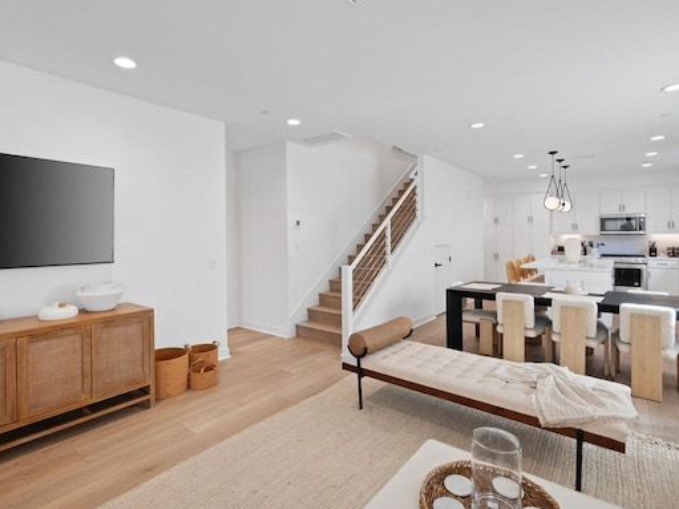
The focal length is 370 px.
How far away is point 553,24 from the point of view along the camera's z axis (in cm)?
243

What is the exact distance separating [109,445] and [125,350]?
703mm

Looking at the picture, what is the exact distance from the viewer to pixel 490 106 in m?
3.98

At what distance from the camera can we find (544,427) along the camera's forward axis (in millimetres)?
2183

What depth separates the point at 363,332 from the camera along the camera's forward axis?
318cm

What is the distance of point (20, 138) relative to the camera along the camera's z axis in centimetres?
287

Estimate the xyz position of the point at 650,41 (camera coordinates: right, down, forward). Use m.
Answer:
(2.17, -1.49, 2.65)

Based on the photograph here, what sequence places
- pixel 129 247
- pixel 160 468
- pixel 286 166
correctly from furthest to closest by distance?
pixel 286 166 > pixel 129 247 > pixel 160 468

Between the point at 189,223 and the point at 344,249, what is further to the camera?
the point at 344,249

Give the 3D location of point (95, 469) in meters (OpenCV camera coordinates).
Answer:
(-1.57, 1.38, 2.34)

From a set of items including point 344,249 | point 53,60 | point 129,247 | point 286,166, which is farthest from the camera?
point 344,249

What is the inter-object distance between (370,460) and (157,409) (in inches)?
75.1

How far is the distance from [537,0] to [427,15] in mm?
621

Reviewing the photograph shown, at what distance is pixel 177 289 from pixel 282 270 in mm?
1611

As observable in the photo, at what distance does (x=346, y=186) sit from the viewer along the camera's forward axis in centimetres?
637

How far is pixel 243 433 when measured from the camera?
272 centimetres

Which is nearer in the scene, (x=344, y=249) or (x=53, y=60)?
(x=53, y=60)

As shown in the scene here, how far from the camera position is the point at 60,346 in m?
2.62

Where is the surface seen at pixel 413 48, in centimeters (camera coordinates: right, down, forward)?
(54, -149, 271)

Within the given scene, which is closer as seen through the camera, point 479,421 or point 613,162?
point 479,421

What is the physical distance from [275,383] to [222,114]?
9.56ft

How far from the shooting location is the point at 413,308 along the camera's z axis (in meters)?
5.87

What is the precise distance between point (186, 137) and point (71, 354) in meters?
2.41
